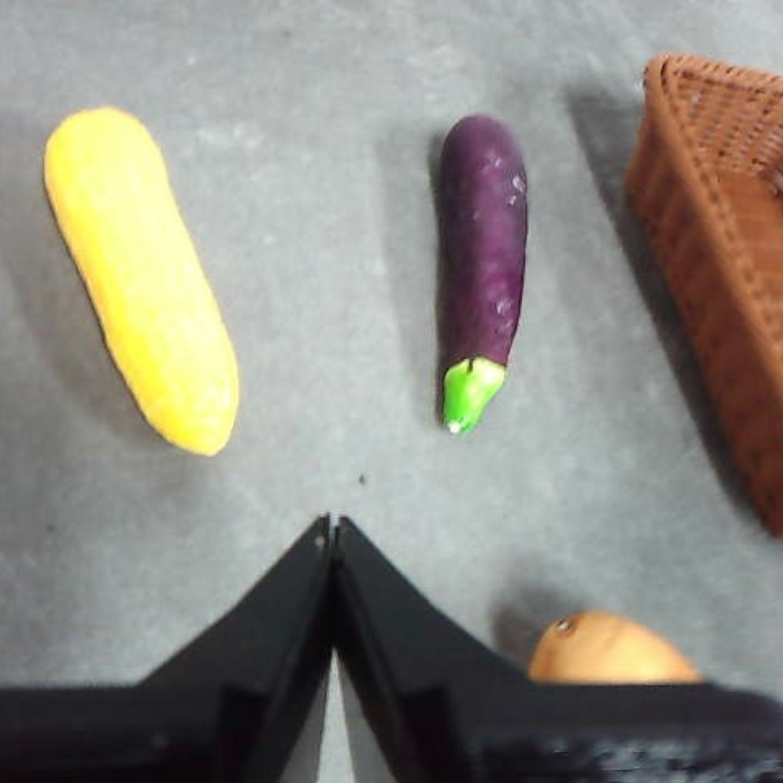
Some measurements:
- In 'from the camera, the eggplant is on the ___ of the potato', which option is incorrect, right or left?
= right
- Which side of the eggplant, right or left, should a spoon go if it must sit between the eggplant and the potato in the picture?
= right
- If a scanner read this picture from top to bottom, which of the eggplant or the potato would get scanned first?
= the eggplant
